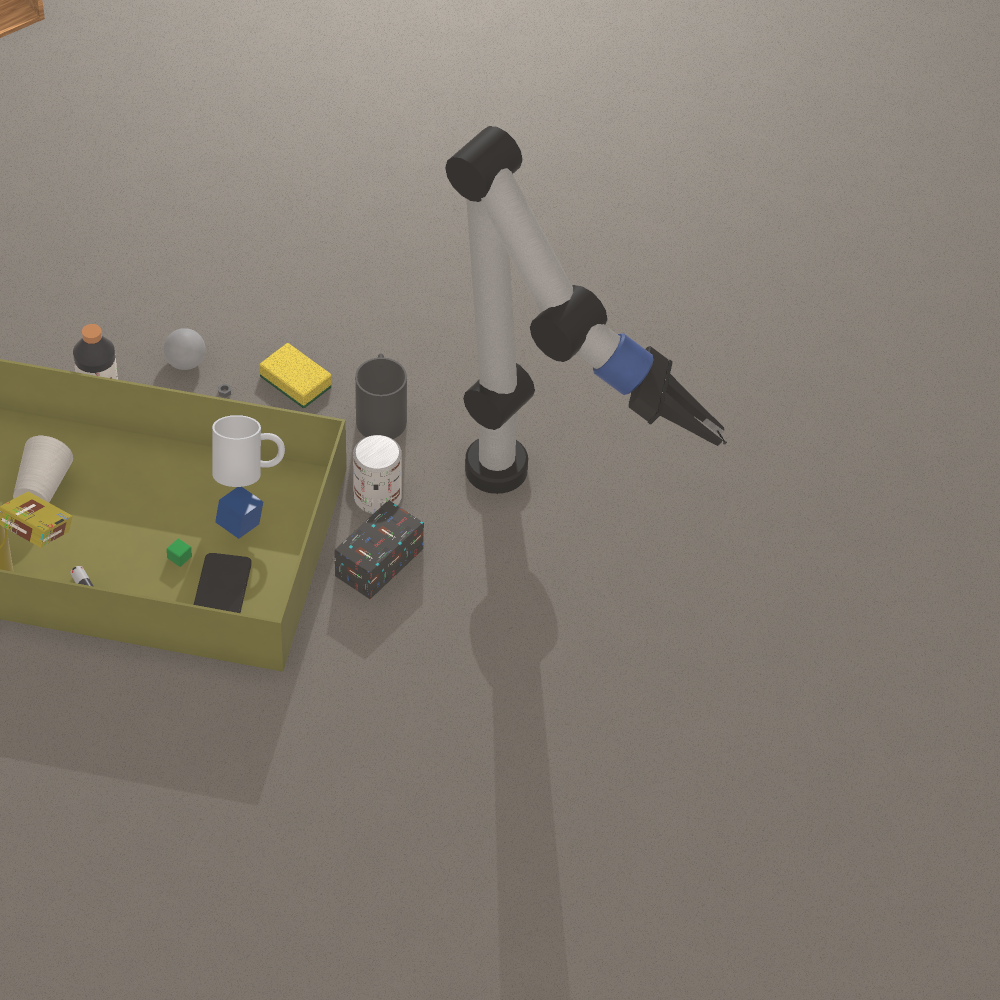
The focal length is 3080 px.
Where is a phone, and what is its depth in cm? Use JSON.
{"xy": [223, 582], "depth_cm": 466.0}
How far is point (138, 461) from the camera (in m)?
4.816
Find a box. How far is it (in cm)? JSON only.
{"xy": [379, 549], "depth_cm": 463.8}
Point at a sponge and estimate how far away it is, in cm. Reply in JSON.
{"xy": [295, 375], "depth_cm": 489.9}
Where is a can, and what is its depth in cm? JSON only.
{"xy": [377, 472], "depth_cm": 468.1}
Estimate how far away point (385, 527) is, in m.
4.664
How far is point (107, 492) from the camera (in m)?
4.775
